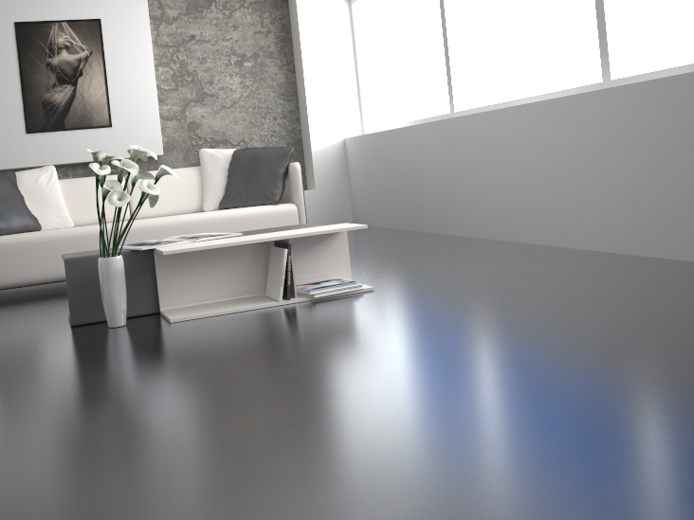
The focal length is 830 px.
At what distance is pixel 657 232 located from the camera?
13.5ft

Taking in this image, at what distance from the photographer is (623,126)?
422cm

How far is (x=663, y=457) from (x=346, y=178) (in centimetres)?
686

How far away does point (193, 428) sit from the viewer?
83.3 inches

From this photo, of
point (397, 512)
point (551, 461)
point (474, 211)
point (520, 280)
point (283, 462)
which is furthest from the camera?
point (474, 211)

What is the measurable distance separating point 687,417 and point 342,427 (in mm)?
762

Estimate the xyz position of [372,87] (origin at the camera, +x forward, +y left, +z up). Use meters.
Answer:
(8.38, -0.26, 1.76)

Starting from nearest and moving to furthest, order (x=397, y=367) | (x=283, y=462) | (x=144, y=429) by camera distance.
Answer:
1. (x=283, y=462)
2. (x=144, y=429)
3. (x=397, y=367)

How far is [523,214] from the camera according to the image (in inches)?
208

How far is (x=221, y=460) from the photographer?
1.86 meters

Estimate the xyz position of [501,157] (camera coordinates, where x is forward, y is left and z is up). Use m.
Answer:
(5.43, -1.01, 0.67)

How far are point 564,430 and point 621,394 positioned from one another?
0.28 metres

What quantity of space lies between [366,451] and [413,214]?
518 centimetres

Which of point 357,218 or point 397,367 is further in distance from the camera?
point 357,218

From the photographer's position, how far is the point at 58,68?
7.40 m

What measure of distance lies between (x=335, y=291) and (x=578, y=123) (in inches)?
68.4

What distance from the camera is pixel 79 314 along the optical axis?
3842 mm

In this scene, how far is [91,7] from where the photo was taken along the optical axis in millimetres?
7445

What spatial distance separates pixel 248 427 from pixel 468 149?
4093 mm

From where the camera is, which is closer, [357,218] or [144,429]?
[144,429]

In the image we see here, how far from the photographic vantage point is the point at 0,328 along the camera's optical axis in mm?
4021

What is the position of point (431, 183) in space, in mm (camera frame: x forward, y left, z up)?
(6501, -663, 601)
